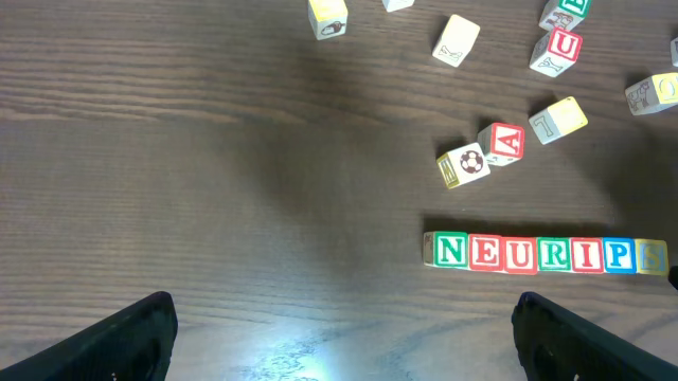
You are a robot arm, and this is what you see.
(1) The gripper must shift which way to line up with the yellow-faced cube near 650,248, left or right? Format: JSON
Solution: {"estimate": "right"}
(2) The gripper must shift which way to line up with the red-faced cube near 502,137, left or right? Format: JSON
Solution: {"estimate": "right"}
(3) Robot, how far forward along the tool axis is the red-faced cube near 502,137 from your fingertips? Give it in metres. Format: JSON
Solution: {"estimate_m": 0.225}
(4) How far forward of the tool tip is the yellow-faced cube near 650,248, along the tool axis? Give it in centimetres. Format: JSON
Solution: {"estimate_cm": 17.6}
